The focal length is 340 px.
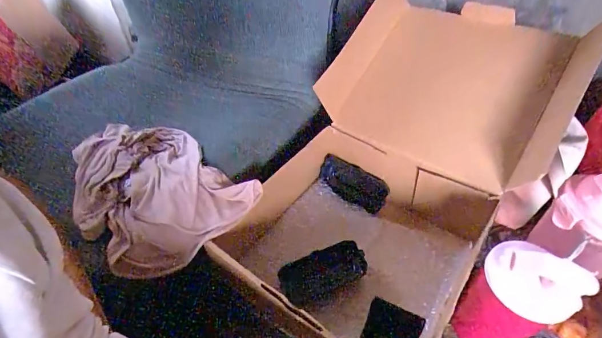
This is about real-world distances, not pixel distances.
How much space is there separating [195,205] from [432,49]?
47.7 centimetres

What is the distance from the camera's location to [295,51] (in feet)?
1.695

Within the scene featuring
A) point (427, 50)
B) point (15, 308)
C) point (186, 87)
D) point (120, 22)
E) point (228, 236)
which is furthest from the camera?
point (120, 22)

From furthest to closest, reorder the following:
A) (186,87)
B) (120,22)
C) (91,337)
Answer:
(120,22), (186,87), (91,337)

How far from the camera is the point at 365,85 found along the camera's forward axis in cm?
61.4

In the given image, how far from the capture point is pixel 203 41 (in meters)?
0.485

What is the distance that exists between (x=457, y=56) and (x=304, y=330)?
526 mm

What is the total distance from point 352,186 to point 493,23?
1.111ft

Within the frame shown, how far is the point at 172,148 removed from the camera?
0.496 meters

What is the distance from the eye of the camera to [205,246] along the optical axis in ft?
1.276

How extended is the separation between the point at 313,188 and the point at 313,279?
0.148 m

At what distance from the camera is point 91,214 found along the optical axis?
388 mm

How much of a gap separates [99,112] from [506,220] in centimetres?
83.1

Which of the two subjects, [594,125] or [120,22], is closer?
[594,125]

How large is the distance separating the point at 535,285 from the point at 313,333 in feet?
0.669

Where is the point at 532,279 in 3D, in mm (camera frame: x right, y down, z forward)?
(206, 98, 306)

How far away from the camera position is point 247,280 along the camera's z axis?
365mm

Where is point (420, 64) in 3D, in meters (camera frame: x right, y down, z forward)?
(0.215, -0.188, 0.618)

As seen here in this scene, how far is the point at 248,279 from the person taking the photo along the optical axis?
0.365 meters

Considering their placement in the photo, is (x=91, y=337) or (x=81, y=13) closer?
(x=91, y=337)

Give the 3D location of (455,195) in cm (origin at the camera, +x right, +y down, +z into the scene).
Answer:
(20.2, 3.5, 44.9)

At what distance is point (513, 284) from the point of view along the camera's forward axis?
31.3cm
